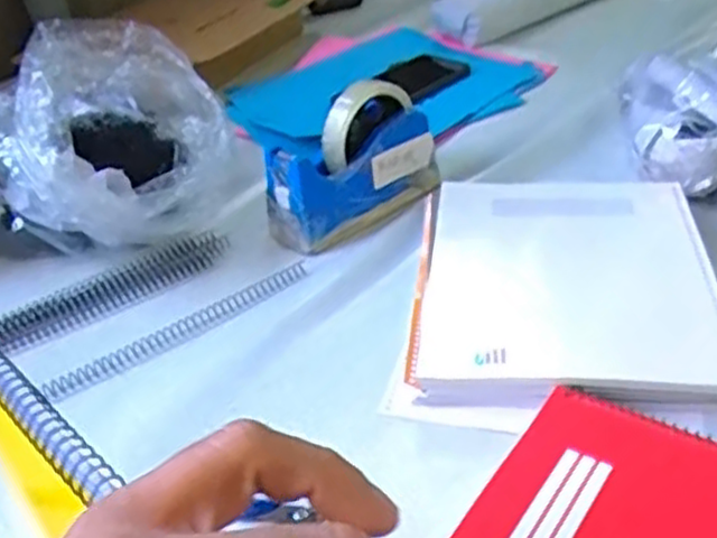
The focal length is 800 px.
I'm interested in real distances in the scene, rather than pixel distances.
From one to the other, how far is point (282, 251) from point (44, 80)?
23.0 cm

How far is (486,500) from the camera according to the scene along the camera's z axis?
1.390ft

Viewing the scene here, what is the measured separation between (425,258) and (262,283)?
0.13 metres

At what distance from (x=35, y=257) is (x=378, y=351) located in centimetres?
36.4

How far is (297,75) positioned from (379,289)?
48.0 centimetres

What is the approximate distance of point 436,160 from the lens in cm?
74.5

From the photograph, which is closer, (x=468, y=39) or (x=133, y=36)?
(x=133, y=36)

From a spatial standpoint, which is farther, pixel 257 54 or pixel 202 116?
pixel 257 54

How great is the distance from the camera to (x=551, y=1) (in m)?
1.05

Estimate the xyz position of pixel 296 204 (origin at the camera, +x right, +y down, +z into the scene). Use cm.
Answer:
(-5.2, -5.4, 66.4)

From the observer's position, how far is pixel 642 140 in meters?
0.67

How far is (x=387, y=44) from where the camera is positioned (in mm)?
1044

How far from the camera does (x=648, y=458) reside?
43.3 centimetres

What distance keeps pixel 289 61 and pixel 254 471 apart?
1.02 meters

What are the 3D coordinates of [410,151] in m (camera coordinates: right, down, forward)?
(0.047, -0.105, 0.714)

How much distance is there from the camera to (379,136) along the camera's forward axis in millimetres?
695

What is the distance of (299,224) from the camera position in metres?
0.67

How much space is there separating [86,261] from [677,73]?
0.54 meters

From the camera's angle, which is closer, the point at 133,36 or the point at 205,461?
the point at 205,461

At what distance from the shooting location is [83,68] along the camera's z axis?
683mm

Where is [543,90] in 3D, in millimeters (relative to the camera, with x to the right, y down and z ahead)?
(210, -203, 903)

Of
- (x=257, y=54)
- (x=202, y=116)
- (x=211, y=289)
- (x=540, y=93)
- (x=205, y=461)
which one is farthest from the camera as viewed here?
(x=257, y=54)

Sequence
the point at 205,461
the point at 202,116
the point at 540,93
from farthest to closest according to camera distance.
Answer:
1. the point at 540,93
2. the point at 202,116
3. the point at 205,461
